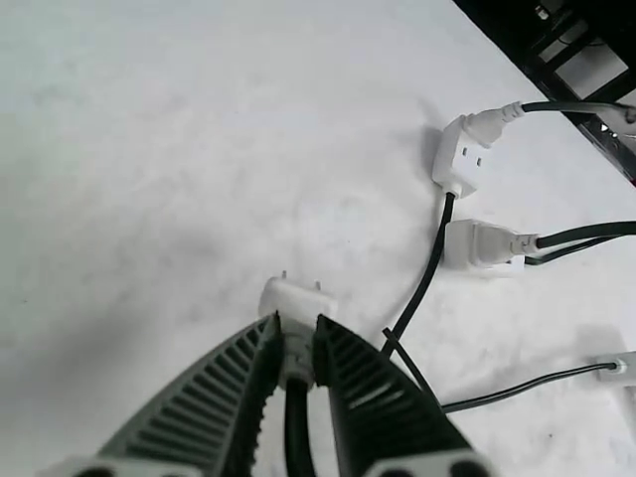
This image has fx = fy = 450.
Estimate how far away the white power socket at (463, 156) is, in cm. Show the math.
Real span ≈ 3.0 cm
Edges: (438, 149), (486, 164)
Apparent span = √((486 − 438)² + (164 − 149)²) = 50 px
Depth = focal length × real span ÷ apparent span = 450 × 3.0 ÷ 50 = 27.0 cm
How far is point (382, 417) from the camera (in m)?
0.09
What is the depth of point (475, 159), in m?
0.27
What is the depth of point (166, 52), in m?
0.22
